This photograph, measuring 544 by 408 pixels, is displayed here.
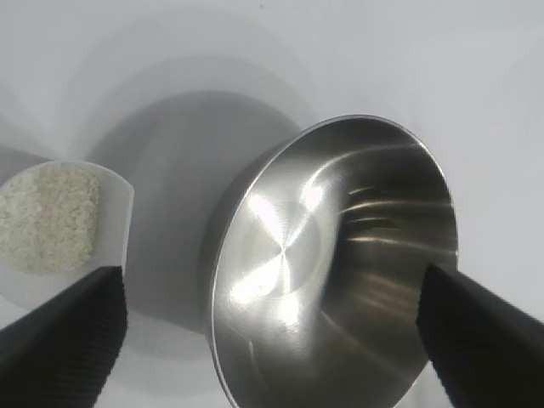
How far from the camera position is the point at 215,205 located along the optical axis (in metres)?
0.331

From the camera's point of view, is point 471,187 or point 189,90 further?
point 471,187

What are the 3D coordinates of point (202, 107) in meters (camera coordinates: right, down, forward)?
(-0.054, -0.062, 0.318)

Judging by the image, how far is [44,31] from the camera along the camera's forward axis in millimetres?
262

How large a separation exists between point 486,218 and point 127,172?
37.6cm

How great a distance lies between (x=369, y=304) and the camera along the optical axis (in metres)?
0.335

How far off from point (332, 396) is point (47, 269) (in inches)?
7.84

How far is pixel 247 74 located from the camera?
1.100ft

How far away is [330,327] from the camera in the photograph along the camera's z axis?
0.336 metres

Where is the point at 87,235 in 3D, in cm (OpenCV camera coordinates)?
(-11.4, 2.5, 26.5)

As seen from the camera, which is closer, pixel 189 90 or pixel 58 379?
pixel 58 379

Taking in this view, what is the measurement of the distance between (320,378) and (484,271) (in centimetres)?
26.4

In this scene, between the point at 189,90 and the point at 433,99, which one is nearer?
the point at 189,90

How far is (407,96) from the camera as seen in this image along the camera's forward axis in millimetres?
417

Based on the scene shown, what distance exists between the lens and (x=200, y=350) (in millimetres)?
328

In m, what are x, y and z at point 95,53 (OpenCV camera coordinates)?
(-0.115, -0.088, 0.279)

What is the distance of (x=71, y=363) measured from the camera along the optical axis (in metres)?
0.095

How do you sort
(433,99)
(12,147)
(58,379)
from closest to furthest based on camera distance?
(58,379), (12,147), (433,99)

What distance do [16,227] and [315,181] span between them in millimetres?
201

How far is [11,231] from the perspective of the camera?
0.257 m

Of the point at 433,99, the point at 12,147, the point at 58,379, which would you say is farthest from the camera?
the point at 433,99

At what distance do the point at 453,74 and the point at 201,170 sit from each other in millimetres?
286

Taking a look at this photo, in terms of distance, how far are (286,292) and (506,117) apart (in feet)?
1.080
